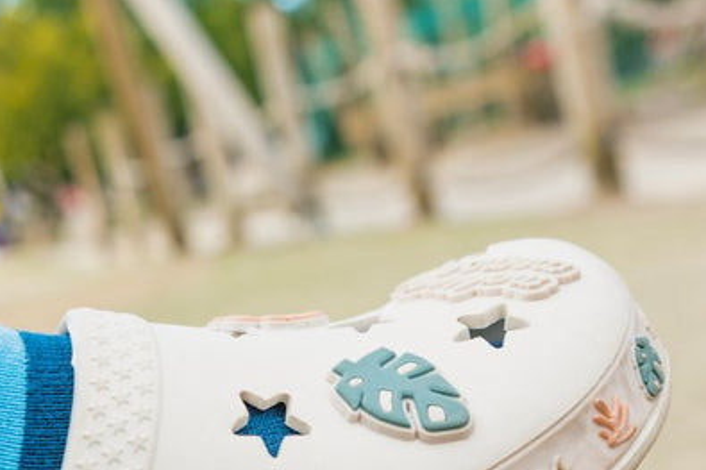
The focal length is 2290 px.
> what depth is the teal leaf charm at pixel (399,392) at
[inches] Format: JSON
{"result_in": 17.7}
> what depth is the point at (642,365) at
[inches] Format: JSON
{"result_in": 18.4}
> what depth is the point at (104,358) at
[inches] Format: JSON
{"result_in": 17.7}
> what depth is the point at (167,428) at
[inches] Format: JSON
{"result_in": 17.2}
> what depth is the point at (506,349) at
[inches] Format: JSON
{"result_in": 18.1}
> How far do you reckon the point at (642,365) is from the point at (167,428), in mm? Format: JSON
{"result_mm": 104}
